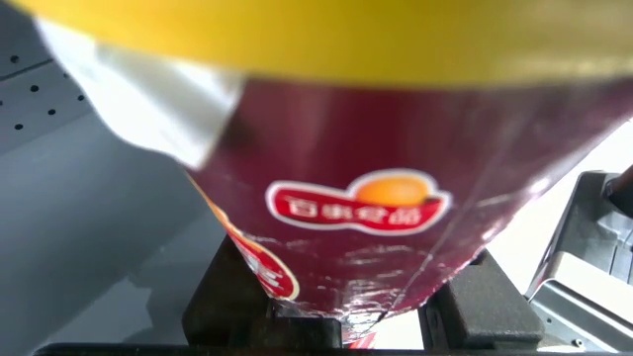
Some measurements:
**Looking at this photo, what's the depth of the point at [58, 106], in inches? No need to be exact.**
10in

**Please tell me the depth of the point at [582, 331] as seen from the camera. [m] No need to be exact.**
0.38m

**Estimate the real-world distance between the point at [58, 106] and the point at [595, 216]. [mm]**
651mm

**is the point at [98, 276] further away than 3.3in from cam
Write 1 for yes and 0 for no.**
1

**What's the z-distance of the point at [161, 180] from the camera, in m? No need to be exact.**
0.26m

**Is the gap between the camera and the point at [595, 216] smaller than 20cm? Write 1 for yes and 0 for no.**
0

